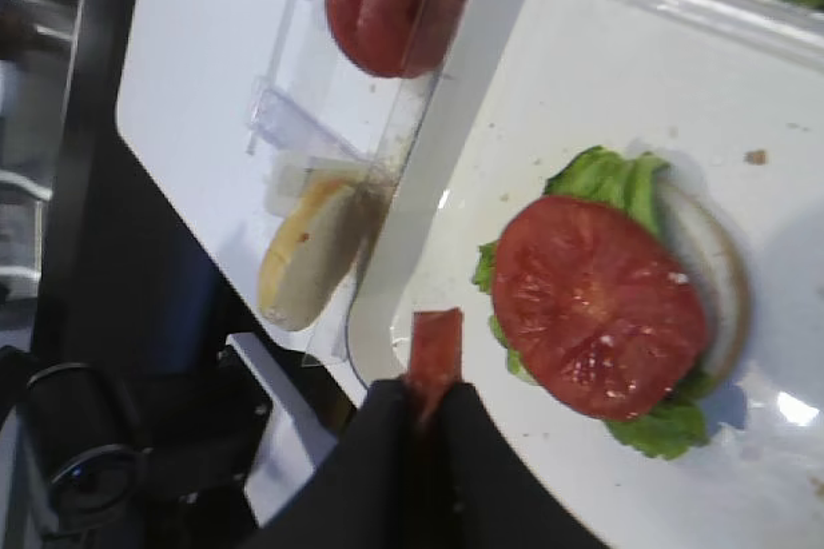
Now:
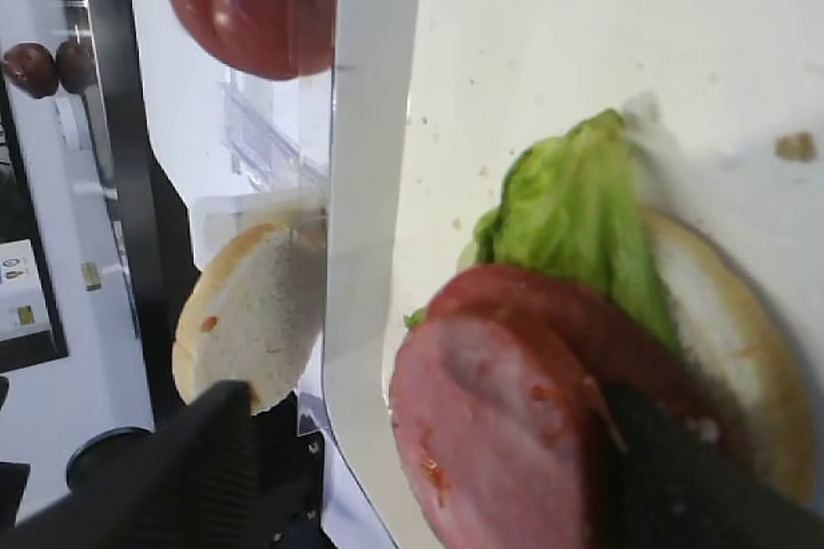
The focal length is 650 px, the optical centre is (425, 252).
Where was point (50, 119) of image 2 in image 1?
out of view
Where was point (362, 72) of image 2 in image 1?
[457, 83]
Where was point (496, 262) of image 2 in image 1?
[575, 201]
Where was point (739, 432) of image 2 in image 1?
[712, 299]
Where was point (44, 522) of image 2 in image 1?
on the gripper
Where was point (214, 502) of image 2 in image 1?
on the gripper
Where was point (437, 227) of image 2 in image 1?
[484, 200]
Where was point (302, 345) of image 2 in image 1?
[328, 288]
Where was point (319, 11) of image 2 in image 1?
[433, 36]
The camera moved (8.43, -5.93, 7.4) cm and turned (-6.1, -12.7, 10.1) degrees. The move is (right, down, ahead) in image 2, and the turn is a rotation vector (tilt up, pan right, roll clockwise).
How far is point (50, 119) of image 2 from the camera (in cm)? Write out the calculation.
Match in image 1: out of view, so can't triangulate
Depth ≈ 148.2 cm
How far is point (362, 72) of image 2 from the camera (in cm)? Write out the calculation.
Match in image 1: (457, 83)
Lens distortion: small
Without the rotation = (457, 83) rotated by (6.1, 12.7, -10.1) degrees = (569, -16)
Shift in x = 569 - 362 = 207 px
Pixels from centre = 569 - 425 = 144 px
Depth = (focal length × move right - pixels from centre × move ahead) / shift = (650 × 8.43 - 144 × 7.4) / 207 = (5479.5 - 1065.6) / 207 = 4413.9 / 207 = 21.3 cm
